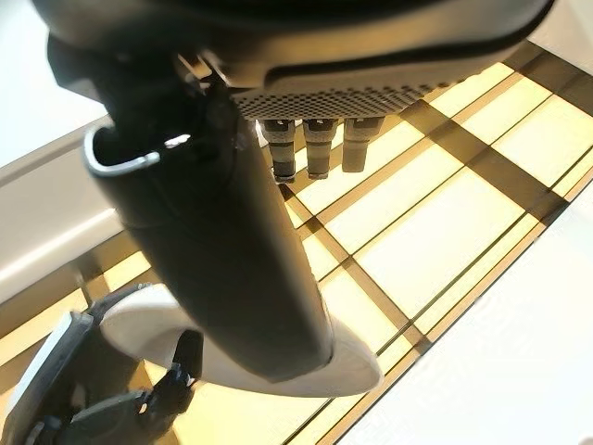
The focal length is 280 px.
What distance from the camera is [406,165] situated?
1178 millimetres

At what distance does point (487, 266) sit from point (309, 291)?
3.464 ft

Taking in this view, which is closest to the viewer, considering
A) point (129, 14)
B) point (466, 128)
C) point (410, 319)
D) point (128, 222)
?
point (129, 14)

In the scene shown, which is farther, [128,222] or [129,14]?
[128,222]

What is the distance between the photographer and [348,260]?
3.318ft

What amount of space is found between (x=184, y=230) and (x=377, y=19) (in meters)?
0.06

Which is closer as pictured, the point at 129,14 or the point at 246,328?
the point at 129,14

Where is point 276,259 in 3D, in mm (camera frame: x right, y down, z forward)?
(-5, 7, 75)

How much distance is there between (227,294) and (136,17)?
0.06 meters

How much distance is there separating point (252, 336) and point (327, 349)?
0.109ft

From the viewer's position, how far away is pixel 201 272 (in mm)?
72

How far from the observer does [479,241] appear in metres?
0.98

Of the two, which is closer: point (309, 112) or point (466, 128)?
point (309, 112)

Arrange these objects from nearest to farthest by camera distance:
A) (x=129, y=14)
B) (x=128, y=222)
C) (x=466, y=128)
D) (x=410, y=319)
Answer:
(x=129, y=14), (x=128, y=222), (x=410, y=319), (x=466, y=128)

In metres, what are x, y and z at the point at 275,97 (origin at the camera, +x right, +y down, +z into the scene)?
(-0.005, -0.035, 0.073)

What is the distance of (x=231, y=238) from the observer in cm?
6.8

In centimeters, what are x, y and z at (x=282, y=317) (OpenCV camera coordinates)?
(-0.4, 2.5, 8.3)

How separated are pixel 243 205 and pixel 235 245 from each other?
1.0cm

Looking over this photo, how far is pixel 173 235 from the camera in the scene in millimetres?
66

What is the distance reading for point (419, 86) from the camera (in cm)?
6.7

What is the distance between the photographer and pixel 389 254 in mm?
1000

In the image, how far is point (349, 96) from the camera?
74 mm
